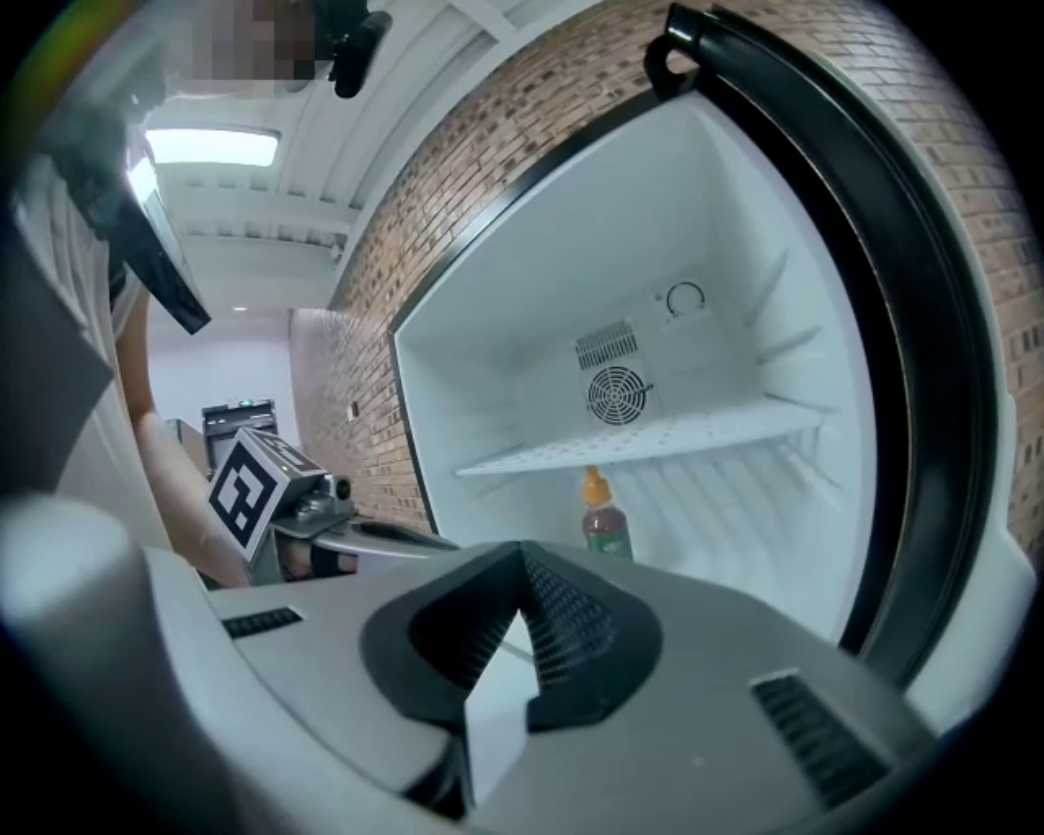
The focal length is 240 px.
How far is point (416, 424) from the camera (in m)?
0.300
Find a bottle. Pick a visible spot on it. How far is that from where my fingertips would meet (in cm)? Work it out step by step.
Where the fingertips would meet: pixel (504, 529), depth ≈ 10.7 cm
Bottle: pixel (607, 519), depth ≈ 26.1 cm
Forward = object depth - fingertip depth = 26.1 - 10.7 = 15.4 cm
Right of the fingertips ≈ 10.8 cm
Down from the fingertips ≈ 6.8 cm
Total distance = √(forward² + right² + down²) = √(15.4² + 10.8² + 6.8²) = 20.0 cm
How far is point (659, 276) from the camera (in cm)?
25.4
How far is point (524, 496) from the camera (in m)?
0.393
